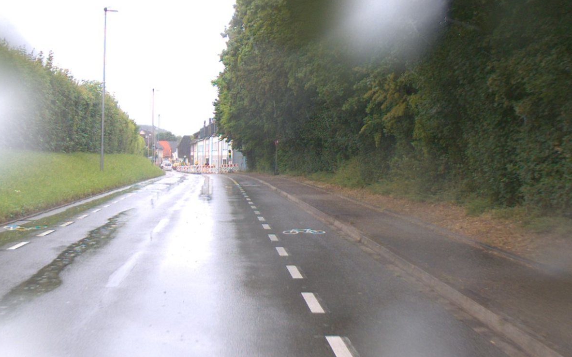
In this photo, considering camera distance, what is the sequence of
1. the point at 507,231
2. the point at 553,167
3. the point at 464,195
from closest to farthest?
the point at 553,167 < the point at 507,231 < the point at 464,195

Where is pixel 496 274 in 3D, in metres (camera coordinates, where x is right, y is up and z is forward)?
(2.42, -1.05, 9.21)

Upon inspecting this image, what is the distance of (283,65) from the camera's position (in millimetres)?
33666

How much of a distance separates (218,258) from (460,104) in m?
7.31

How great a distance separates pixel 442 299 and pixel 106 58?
3306cm

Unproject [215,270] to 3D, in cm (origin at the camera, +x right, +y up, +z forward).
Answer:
(-91, -113, 1013)

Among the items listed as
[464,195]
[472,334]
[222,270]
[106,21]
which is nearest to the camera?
[472,334]

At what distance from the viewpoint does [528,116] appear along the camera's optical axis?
12039mm

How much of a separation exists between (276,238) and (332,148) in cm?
2117

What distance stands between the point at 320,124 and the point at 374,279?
2364 centimetres

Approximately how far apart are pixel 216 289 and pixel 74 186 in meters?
18.4

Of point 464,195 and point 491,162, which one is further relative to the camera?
point 464,195

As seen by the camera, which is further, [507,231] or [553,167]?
[507,231]

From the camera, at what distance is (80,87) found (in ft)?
141

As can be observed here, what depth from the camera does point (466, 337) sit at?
6667 mm

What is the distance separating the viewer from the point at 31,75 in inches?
1214

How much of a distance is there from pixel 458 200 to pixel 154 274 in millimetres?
9282

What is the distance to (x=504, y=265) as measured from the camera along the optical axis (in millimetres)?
10063

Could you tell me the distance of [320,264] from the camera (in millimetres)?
10717

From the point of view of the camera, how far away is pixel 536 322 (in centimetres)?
673

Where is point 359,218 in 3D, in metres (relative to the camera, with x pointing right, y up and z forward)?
(1.56, -0.80, 16.72)

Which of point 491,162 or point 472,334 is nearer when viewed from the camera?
point 472,334

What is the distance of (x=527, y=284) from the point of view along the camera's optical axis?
8.53 meters
